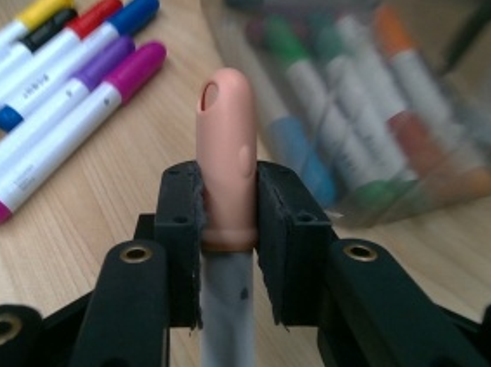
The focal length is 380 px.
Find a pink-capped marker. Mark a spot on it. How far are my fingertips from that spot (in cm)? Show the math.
Where the fingertips would meet: at (225, 195), depth ≈ 11.2 cm
Pink-capped marker: at (16, 186), depth ≈ 16.7 cm
Ahead = object depth - fingertip depth = 16.7 - 11.2 = 5.5 cm
Right of the fingertips ≈ -8.8 cm
Down from the fingertips ≈ 0.0 cm
Distance = sqrt(ahead^2 + right^2 + down^2) = sqrt(5.5^2 + (-8.8)^2 + 0.0^2) = 10.4 cm
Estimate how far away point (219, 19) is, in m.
0.226
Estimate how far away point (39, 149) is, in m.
0.178
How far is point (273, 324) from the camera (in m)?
0.148
